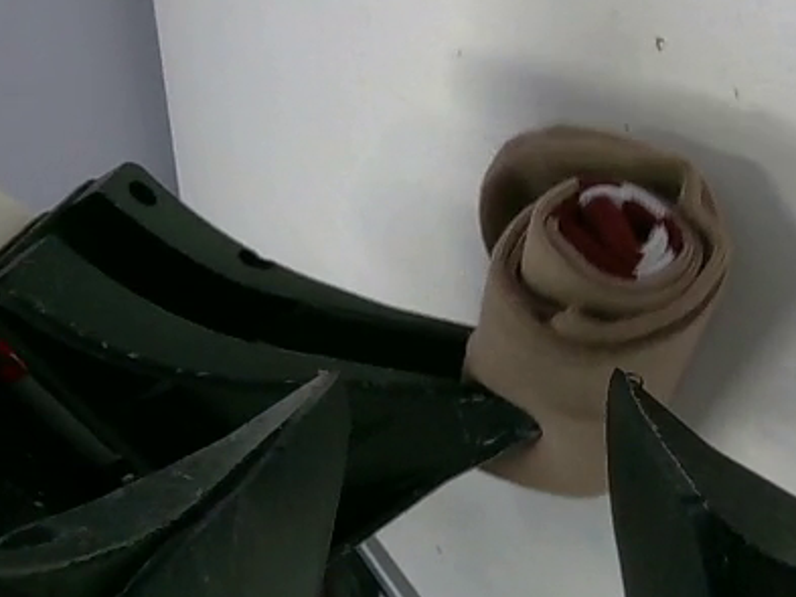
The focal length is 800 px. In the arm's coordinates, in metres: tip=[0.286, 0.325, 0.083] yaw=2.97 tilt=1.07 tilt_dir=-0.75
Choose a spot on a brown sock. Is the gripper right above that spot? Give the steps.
Brown sock: pixel (564, 322)
Spot straight below the gripper: (614, 353)
Gap right in the image ≈ -0.006 m
Gap up in the image ≈ 0.007 m
Image right, in the arm's axes = (cos(yaw), sin(yaw)) = (cos(2.97), sin(2.97)) = (-0.985, 0.171)
Image up, in the arm's axes = (-sin(yaw), cos(yaw)) = (-0.171, -0.985)
Move = gap right * image right + gap up * image up = -0.006 * (-0.985, 0.171) + 0.007 * (-0.171, -0.985) = (0.005, -0.008) m
New position = tip + move = (0.286, 0.325) + (0.005, -0.008) = (0.291, 0.317) m
Length of the move = sqrt(0.005^2 + (-0.008)^2) = 0.009 m
Lined up (within 0.02 m)? 0.009 < 0.02, so yes
